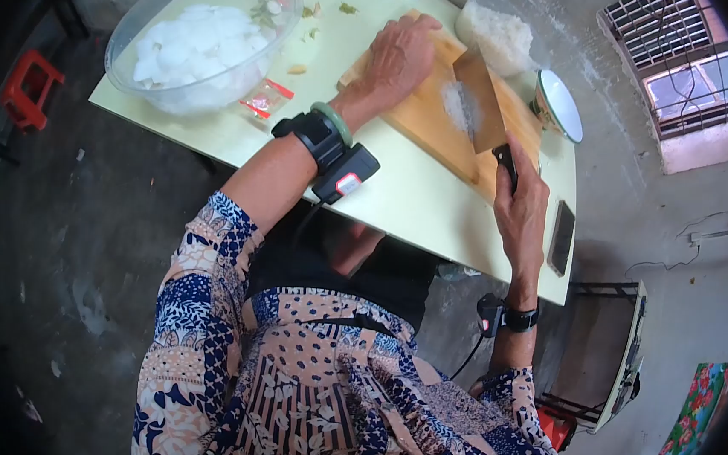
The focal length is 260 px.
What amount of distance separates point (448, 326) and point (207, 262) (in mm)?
1215

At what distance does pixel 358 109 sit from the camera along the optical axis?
0.838ft

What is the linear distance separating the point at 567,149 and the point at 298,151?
69.2 centimetres

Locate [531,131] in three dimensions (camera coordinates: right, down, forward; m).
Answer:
(0.346, -0.196, 0.437)

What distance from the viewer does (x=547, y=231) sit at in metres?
0.46

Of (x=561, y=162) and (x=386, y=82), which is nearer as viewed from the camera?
(x=386, y=82)

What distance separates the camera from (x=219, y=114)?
26.4 cm

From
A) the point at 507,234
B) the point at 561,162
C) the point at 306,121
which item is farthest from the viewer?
the point at 561,162

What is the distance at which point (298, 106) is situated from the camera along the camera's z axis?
30.1 centimetres

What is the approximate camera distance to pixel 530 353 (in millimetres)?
316

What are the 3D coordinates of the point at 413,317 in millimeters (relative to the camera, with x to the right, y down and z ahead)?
(93, 172, 475)

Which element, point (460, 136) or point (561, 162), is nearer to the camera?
point (460, 136)

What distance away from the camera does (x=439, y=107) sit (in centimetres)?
35.3

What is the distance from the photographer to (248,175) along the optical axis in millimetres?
231

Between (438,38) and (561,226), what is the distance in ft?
1.54

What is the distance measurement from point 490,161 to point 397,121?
16.3 cm

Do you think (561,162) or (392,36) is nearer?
(392,36)

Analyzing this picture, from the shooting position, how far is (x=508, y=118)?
16.25 inches

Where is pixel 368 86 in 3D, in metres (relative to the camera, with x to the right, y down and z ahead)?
(0.005, -0.154, 0.258)

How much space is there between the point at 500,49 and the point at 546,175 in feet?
0.96

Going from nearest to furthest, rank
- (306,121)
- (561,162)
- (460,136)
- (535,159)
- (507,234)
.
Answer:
(306,121)
(507,234)
(460,136)
(535,159)
(561,162)

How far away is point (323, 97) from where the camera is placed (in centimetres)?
31.3

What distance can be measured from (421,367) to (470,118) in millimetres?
384
